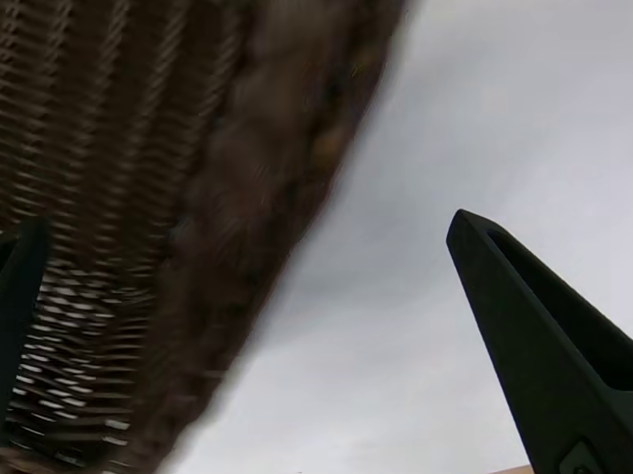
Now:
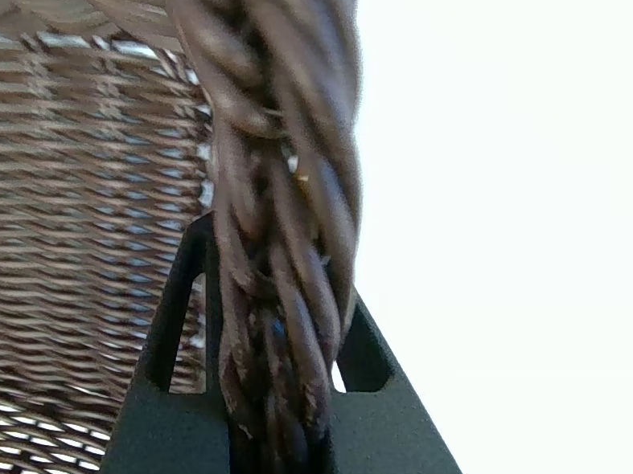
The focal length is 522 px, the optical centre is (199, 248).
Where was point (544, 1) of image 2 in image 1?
[504, 22]
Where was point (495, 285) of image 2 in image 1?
[418, 272]
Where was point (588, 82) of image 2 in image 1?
[526, 102]
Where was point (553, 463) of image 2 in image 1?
[437, 447]
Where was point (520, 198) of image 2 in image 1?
[453, 196]
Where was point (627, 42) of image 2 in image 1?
[563, 75]
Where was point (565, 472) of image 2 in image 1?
[445, 456]
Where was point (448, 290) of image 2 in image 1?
[377, 269]
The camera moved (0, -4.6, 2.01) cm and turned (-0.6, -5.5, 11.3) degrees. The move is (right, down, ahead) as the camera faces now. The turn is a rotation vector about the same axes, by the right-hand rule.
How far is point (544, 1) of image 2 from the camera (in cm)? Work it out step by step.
Match in image 1: (504, 22)
Lens distortion: small
With the camera's turn undone = (504, 22) rotated by (0.6, 5.5, -11.3) degrees = (521, -63)
Shift in y = -63 − 1 = -64 px
Pixels from centre = -63 − 248 = -311 px
Depth = (focal length × move down − pixels from centre × move ahead) ÷ shift = (522 × (-4.6) − (-311) × 2.01) ÷ (-64) = (-2401.2 − (-625.11)) ÷ (-64) = -1776.09 ÷ (-64) = 27.8 cm
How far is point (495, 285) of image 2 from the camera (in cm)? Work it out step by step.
Match in image 1: (418, 272)
Lens distortion: small
With the camera's turn undone = (418, 272) rotated by (0.6, 5.5, -11.3) degrees = (479, 217)
Shift in y = 217 − 285 = -68 px
Pixels from centre = 217 − 248 = -31 px
Depth = (focal length × move down − pixels from centre × move ahead) ÷ shift = (522 × (-4.6) − (-31) × 2.01) ÷ (-68) = (-2401.2 − (-62.31)) ÷ (-68) = -2338.89 ÷ (-68) = 34.4 cm
